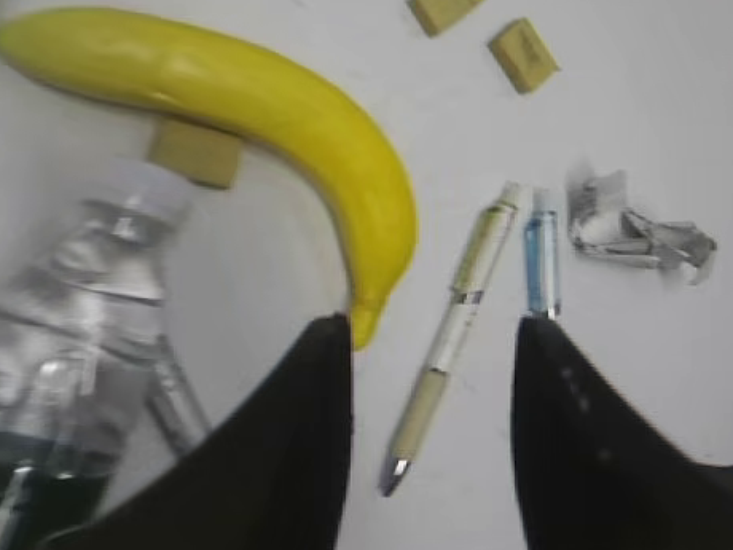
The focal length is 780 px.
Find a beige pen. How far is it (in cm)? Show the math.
Pixel: (448, 337)
Edge pixels: (384, 493), (510, 184)
Size in the image = √((510 - 384)² + (493 - 184)²) = 334 px
Real size ≈ 14.8 cm
Depth = focal length · real size / size in the image = 780 · 14.8 / 334 = 34.6 cm
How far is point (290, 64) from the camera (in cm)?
29.9
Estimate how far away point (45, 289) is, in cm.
25.4
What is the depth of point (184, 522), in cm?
6.8
